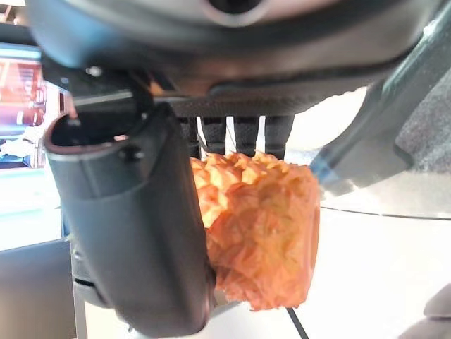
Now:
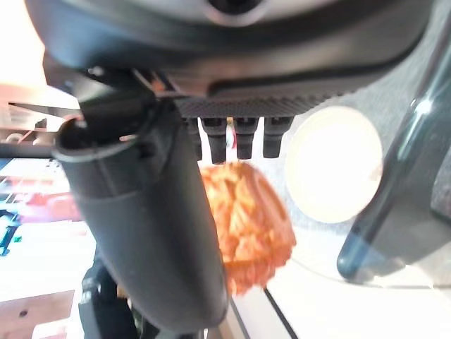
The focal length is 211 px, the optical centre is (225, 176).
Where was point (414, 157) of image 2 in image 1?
[404, 88]
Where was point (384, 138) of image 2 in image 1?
hidden
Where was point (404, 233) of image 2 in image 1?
[366, 166]
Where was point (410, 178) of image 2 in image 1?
[391, 112]
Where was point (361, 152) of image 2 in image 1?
hidden
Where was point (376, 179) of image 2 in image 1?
[357, 108]
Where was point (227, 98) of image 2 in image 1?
on the gripper
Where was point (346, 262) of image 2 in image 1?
hidden
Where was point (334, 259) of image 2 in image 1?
hidden
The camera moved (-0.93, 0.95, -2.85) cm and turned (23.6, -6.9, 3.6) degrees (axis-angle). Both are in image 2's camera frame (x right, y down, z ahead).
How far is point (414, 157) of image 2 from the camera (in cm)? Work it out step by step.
In image 1: (404, 88)
Lens distortion: small
Corrected for the turn = (404, 88) rotated by (-23.6, 6.9, -3.6) degrees = (429, 164)
Disparity in x = 429 - 414 = 15 px
Pixels from centre = 429 - 225 = 204 px
Depth = (focal length * move right - pixels from centre * move ahead) / disparity = (211 * (-0.93) - 204 * (-2.85)) / 15 = (-196.23 - (-581.4)) / 15 = 385.17 / 15 = 25.7 cm
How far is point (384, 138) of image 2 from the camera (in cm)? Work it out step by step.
In image 1: hidden, so can't triangulate
Depth ≈ 28.7 cm
